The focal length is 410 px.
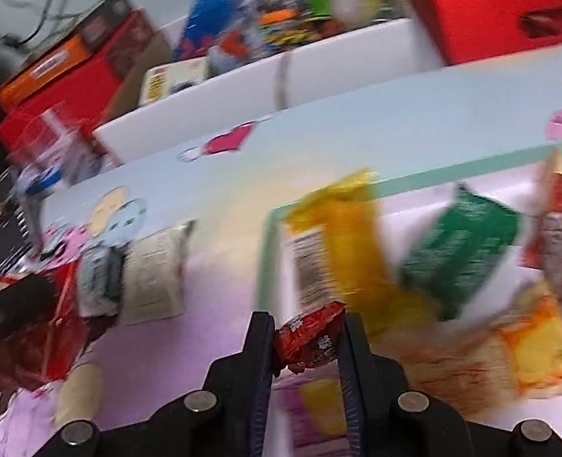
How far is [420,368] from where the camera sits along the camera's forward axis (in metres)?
0.169

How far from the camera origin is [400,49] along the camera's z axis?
0.380 meters

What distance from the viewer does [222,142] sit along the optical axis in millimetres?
413

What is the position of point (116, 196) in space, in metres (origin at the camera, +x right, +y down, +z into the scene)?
(-0.189, -0.036, 0.438)

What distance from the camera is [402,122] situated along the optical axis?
1.084ft

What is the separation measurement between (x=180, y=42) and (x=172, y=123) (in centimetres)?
27.3

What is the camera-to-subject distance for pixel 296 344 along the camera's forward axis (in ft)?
0.364

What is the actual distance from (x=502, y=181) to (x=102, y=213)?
1.303 feet

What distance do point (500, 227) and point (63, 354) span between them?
23.7 centimetres

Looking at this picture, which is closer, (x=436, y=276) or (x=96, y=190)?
(x=436, y=276)

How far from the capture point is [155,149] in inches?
19.89

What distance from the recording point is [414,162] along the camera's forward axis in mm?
297

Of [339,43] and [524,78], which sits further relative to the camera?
[339,43]

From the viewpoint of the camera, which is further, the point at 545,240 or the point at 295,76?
the point at 295,76

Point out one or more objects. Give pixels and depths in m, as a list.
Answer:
- yellow packet (332,240): 0.220 m
- green packet (459,244): 0.211 m
- orange packet (538,342): 0.152 m
- small red-wrapped sweet (307,338): 0.112 m

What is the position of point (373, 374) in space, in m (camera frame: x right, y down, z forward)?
(0.021, 0.033, 0.087)

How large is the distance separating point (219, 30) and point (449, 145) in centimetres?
47.8

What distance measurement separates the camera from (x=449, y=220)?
0.734 feet
